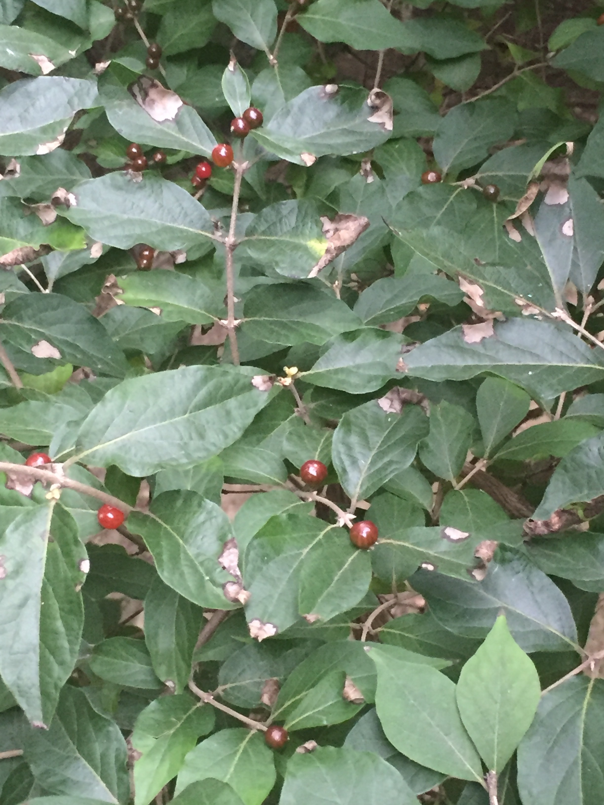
the thin brown twig at column 229, row 259 - width	0.3 cm
the green leaf at column 170, row 418 width estimate	2.5 cm
the green leaf at column 170, row 418 vs the thin brown twig at column 229, row 259 nearer camera	the green leaf
the thin brown twig at column 229, row 259 end-to-end length	7.0 cm
